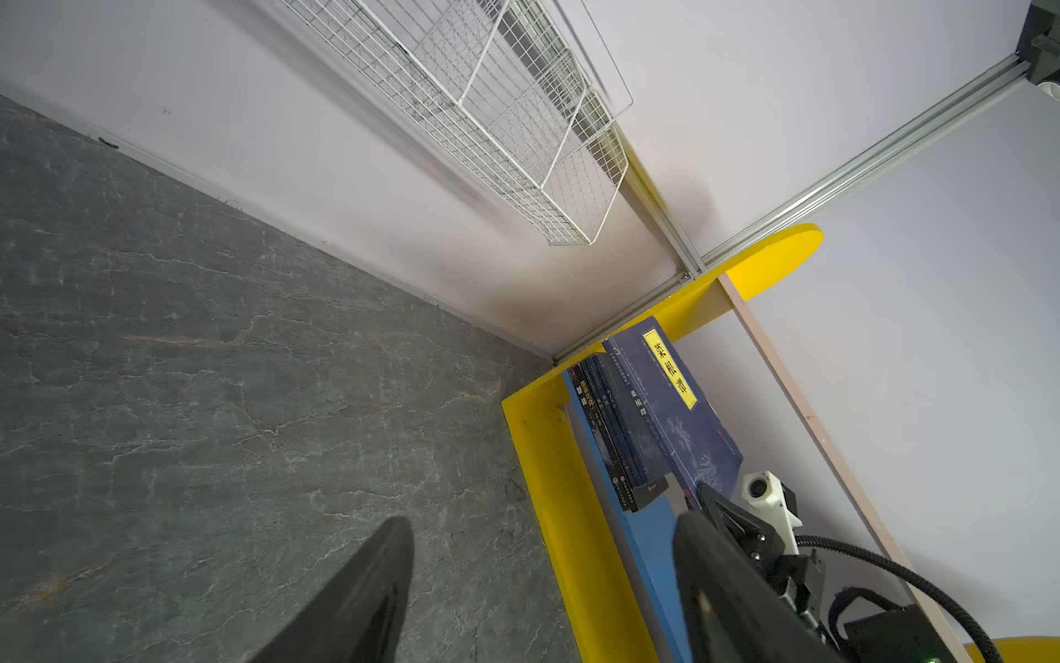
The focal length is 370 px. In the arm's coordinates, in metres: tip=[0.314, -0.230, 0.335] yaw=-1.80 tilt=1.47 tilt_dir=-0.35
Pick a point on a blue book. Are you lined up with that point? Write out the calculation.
Blue book: pixel (675, 408)
Spot straight below the gripper: below the picture
Error right in the picture: about 0.242 m
Error up in the picture: about 0.219 m
Picture right, in the arm's axes = (cos(yaw), sin(yaw)) = (cos(-1.80), sin(-1.80)) = (-0.227, -0.974)
Picture up, in the arm's axes = (-sin(yaw), cos(yaw)) = (0.974, -0.227)
Move = error right * picture right + error up * picture up = 0.242 * (-0.227, -0.974) + 0.219 * (0.974, -0.227) = (0.158, -0.285) m
Target = tip + move = (0.314, -0.230) + (0.158, -0.285) = (0.472, -0.515) m
Distance to move = sqrt(0.158^2 + (-0.285)^2) = 0.326 m
Lined up (within 0.02 m)? 0.326 >= 0.02, so no
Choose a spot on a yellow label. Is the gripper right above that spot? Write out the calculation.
Yellow label: pixel (653, 337)
Spot straight below the gripper: below the picture
Error right in the picture: about 0.212 m
Error up in the picture: about 0.291 m
Picture right, in the arm's axes = (cos(yaw), sin(yaw)) = (cos(-1.80), sin(-1.80)) = (-0.227, -0.974)
Picture up, in the arm's axes = (-sin(yaw), cos(yaw)) = (0.974, -0.227)
Move = error right * picture right + error up * picture up = 0.212 * (-0.227, -0.974) + 0.291 * (0.974, -0.227) = (0.235, -0.273) m
Target = tip + move = (0.314, -0.230) + (0.235, -0.273) = (0.549, -0.503) m
Distance to move = sqrt(0.235^2 + (-0.273)^2) = 0.360 m
Lined up (within 0.02 m)? 0.360 >= 0.02, so no
